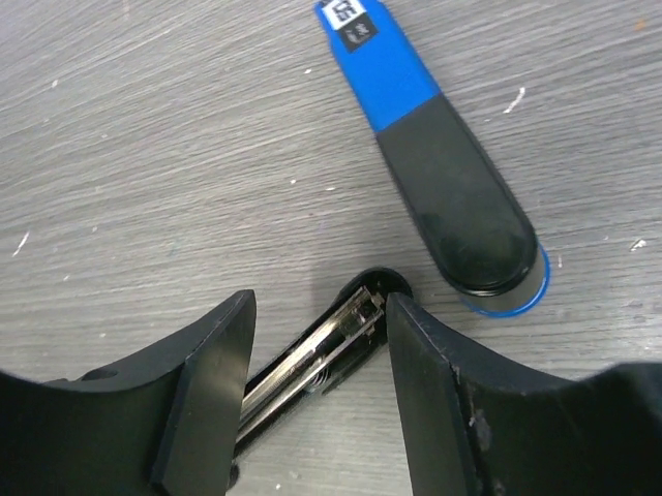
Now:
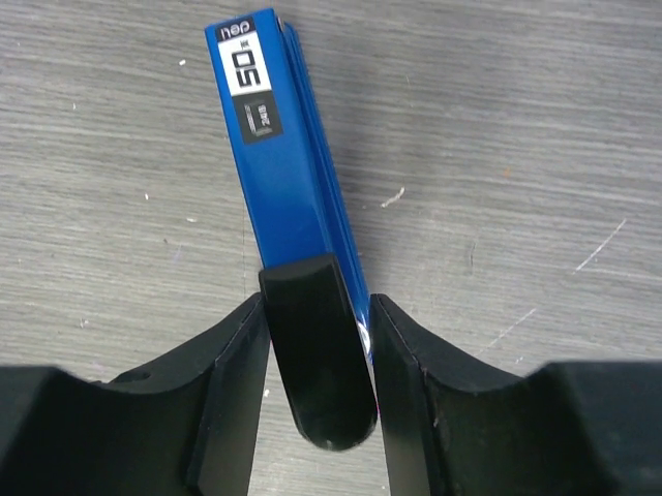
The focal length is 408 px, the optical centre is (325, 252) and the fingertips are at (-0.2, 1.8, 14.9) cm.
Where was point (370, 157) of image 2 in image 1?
[479, 74]
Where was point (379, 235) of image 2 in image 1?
[512, 141]
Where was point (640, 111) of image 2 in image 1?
out of view
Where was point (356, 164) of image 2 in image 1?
[467, 86]
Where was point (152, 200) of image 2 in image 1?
[298, 183]
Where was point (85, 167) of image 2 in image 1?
[247, 175]
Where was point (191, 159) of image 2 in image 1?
[323, 138]
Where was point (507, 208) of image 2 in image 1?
[657, 59]
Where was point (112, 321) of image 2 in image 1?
[274, 306]
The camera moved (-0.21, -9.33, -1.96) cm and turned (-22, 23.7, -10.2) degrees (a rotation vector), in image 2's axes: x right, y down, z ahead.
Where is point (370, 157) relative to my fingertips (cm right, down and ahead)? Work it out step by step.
Match in image 1: (479, 74)
Lens distortion: small
Without the rotation = (479, 74) rotated by (22, -23.7, 10.2) degrees = (368, -108)
Parallax in y = -108 - 157 = -265 px
Pixels from centre = -108 - 252 = -360 px
Depth = (focal length * move down - pixels from centre * move ahead) / parallax = (408 * (-9.33) - (-360) * (-1.96)) / (-265) = (-3806.64 - 705.6) / (-265) = -4512.24 / (-265) = 17.0 cm
Right of the camera = (x - centre x) * depth / focal length = (370 - 325) * 17.0 / 408 = 1.9 cm
Down from the camera = (y - centre y) * depth / focal length = (157 - 252) * 17.0 / 408 = -4.0 cm
Offset = (right, down, depth) - fingertips = (1.9, -4.0, 17.0) - (-0.2, 1.8, 14.9) = (2.1, -5.8, 2.1) cm
Is that point where the fingertips would close? no
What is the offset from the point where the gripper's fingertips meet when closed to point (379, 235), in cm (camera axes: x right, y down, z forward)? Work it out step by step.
Match in image 1: (512, 141)
Lens distortion: small
Without the rotation = (512, 141) rotated by (22, -23.7, 10.2) degrees = (378, -7)
Parallax in y = -7 - 235 = -242 px
Pixels from centre = -7 - 252 = -259 px
Depth = (focal length * move down - pixels from centre * move ahead) / parallax = (408 * (-9.33) - (-259) * (-1.96)) / (-242) = (-3806.64 - 507.64) / (-242) = -4314.28 / (-242) = 17.8 cm
Right of the camera = (x - centre x) * depth / focal length = (379 - 325) * 17.8 / 408 = 2.4 cm
Down from the camera = (y - centre y) * depth / focal length = (235 - 252) * 17.8 / 408 = -0.7 cm
Offset = (right, down, depth) - fingertips = (2.4, -0.7, 17.8) - (-0.2, 1.8, 14.9) = (2.6, -2.5, 2.9) cm
Is that point where the fingertips would close? no
